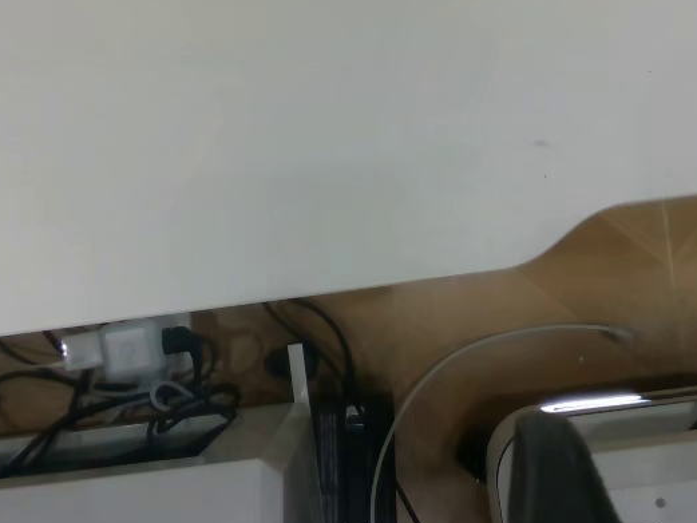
[request] Along the viewing direction, how far away is the power strip? I need it in mm.
[reply] 1134 mm
